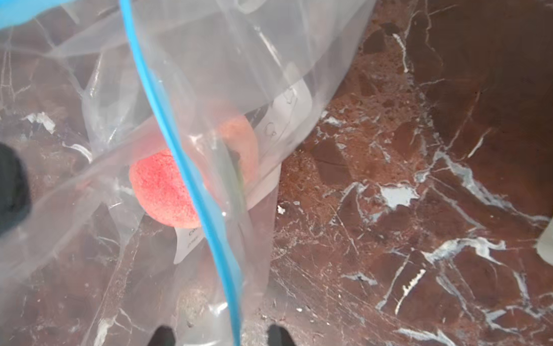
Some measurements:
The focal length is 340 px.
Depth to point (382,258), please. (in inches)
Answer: 9.6
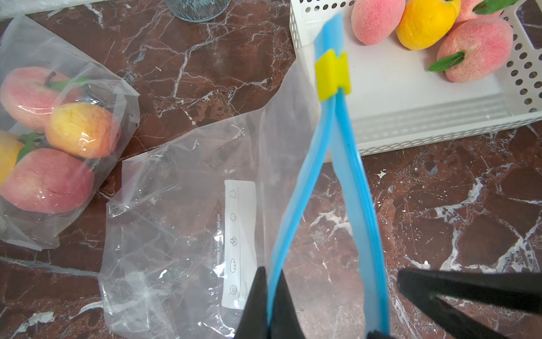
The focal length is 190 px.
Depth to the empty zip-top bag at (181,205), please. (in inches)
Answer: 10.3
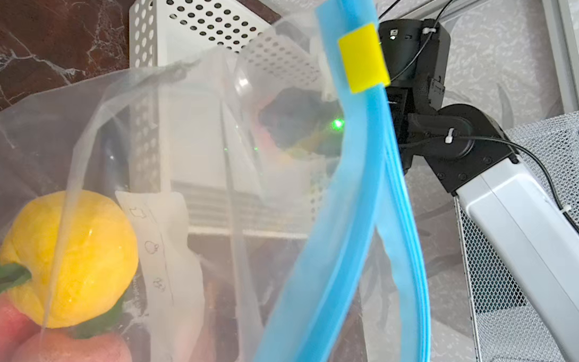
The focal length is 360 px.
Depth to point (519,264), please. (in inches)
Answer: 12.5
